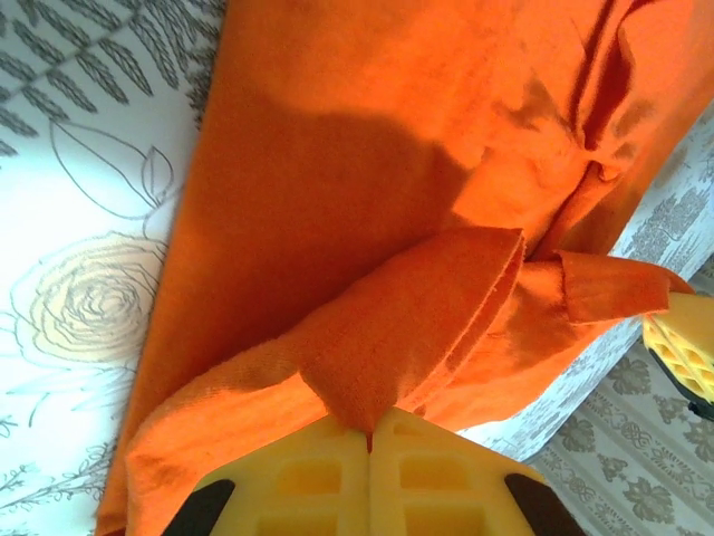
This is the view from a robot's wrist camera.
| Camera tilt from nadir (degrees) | 53 |
